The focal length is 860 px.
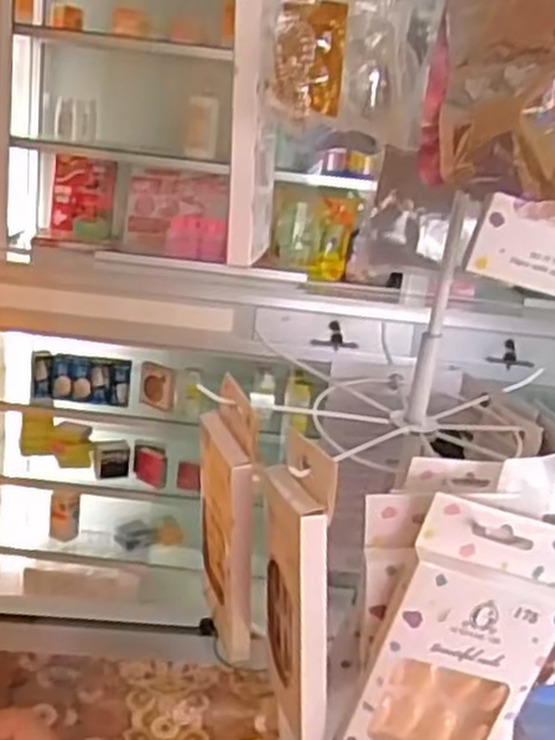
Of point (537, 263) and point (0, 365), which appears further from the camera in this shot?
point (0, 365)

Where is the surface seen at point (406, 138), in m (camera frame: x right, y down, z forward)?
(0.050, -0.090, 0.345)

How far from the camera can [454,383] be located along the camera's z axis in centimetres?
51.1

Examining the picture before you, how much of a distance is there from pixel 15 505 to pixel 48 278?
2.472 ft

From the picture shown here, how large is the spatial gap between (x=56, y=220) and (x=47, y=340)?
321mm

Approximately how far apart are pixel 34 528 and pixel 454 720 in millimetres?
2094

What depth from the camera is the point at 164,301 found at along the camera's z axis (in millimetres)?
1877

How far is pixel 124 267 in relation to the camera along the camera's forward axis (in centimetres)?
187.0

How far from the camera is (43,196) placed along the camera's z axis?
2.084 metres

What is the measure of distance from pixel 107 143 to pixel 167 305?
1.491 ft

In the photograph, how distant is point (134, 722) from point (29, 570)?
0.445 meters

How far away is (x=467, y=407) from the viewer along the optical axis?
501 millimetres

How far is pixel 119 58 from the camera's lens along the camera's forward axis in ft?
6.377

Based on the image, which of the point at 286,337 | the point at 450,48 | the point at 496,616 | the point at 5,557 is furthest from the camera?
the point at 5,557

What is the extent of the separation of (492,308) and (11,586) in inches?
50.98

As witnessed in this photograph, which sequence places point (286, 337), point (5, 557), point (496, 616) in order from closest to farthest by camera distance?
point (496, 616) → point (286, 337) → point (5, 557)

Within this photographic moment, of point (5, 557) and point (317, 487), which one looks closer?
point (317, 487)

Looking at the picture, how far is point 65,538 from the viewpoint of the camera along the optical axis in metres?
2.040

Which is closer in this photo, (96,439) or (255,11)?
(255,11)

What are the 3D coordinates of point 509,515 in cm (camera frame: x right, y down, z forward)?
(9.7, 6.1, 36.5)

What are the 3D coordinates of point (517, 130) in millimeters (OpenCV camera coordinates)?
(80, -80, 300)

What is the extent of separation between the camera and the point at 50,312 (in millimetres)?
1910

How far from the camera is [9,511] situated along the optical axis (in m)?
2.324
